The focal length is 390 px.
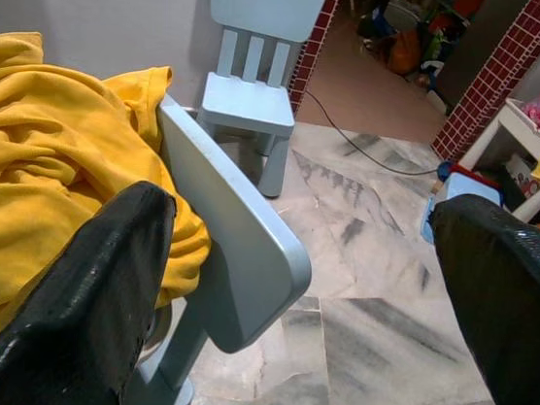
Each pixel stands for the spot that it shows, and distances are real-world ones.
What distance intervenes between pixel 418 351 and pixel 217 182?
91.8 centimetres

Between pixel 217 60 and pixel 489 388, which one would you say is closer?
pixel 489 388

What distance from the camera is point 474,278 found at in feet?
0.27

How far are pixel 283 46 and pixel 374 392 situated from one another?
3.459ft

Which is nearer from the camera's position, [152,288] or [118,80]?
[152,288]

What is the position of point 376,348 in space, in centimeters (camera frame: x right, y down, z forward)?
(28.2, 38.7, 106.0)

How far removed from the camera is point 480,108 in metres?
1.67

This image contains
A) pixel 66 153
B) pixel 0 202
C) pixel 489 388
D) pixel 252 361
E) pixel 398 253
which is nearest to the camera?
pixel 489 388

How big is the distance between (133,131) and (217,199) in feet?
0.37

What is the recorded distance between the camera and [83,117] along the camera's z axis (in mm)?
380

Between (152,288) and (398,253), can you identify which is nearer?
(152,288)

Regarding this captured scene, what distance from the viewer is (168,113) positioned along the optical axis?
469 millimetres

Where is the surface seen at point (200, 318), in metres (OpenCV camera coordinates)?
(-0.085, 0.140, 0.486)

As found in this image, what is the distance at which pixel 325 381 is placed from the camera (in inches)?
37.87

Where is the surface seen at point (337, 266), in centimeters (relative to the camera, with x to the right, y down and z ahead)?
(20.5, 19.5, 121.5)

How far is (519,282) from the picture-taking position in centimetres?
6.8

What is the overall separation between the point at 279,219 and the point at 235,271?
0.08 meters

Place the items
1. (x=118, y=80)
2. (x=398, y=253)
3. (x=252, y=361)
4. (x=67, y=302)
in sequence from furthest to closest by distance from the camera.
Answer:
(x=398, y=253), (x=252, y=361), (x=118, y=80), (x=67, y=302)

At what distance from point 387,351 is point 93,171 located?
964mm

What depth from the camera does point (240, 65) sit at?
134.3cm

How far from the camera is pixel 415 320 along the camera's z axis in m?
1.16

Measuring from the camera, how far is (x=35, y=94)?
1.150 ft

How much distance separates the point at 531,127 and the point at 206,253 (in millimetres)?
1565
